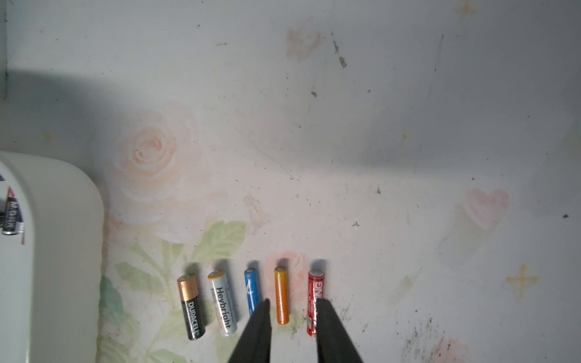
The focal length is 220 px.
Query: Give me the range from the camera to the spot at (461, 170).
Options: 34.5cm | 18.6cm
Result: 18.6cm
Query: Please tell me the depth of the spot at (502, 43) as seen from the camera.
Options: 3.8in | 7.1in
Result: 7.1in
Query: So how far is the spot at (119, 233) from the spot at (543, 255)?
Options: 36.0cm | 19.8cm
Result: 36.0cm
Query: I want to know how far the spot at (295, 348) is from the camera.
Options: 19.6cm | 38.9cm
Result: 19.6cm
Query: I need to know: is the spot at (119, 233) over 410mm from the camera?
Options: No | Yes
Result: No
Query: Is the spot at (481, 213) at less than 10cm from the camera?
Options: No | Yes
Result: No
